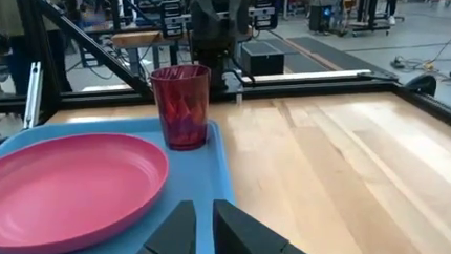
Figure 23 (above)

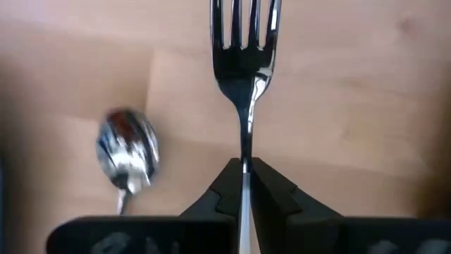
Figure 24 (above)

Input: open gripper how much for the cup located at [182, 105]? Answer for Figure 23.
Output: 7.3cm
